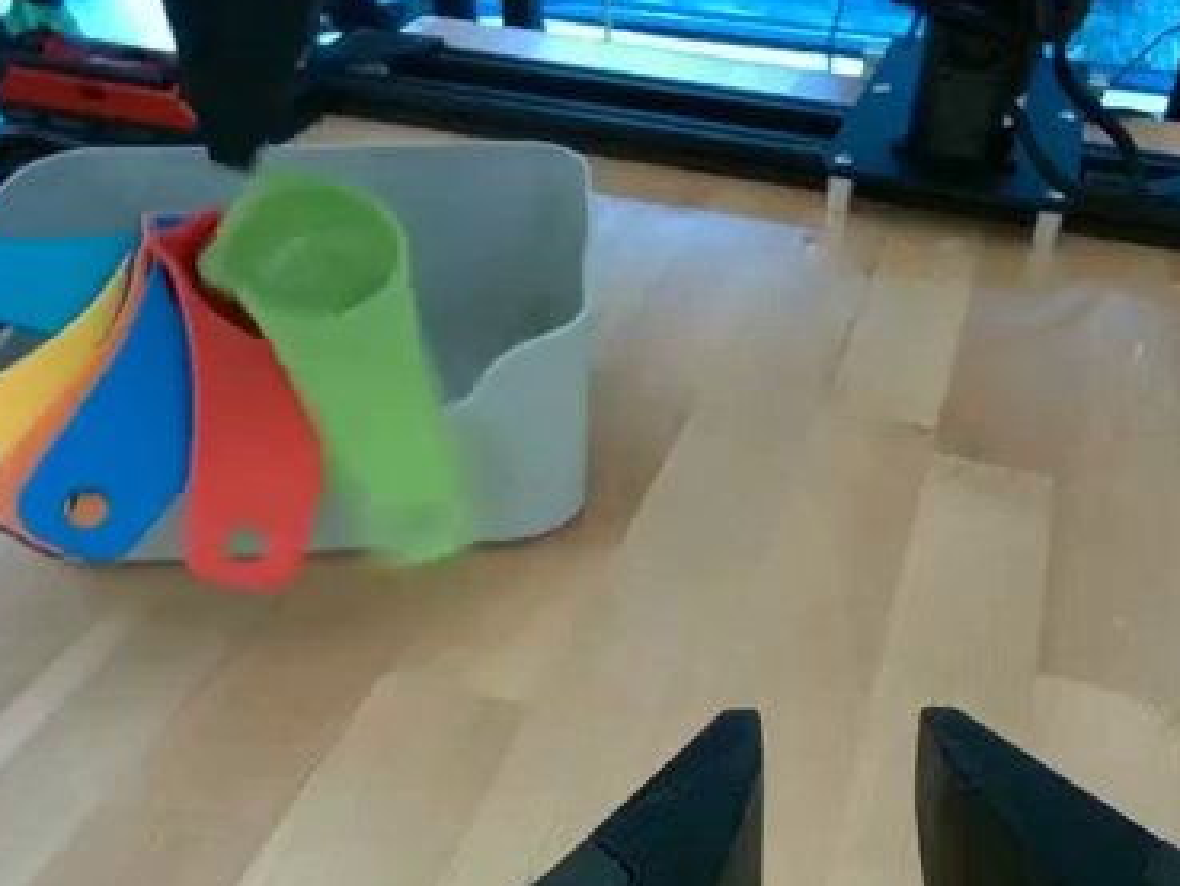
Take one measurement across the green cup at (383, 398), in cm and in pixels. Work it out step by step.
True span ≈ 12.5 cm
Opposite edges: (258, 170), (465, 545)
Span in the image = √((465 − 258)² + (545 − 170)²) = 428 px
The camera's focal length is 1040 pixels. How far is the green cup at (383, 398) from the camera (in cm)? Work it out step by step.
Distance from the camera = focal length × true span ÷ span in the image = 1040 × 12.5 ÷ 428 = 30.4 cm
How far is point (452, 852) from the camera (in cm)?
26.8
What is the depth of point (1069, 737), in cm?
30.1
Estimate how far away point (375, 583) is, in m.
0.34
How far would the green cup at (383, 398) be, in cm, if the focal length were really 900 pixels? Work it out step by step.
Distance from the camera = focal length × true span ÷ span in the image = 900 × 12.5 ÷ 428 = 26.3 cm
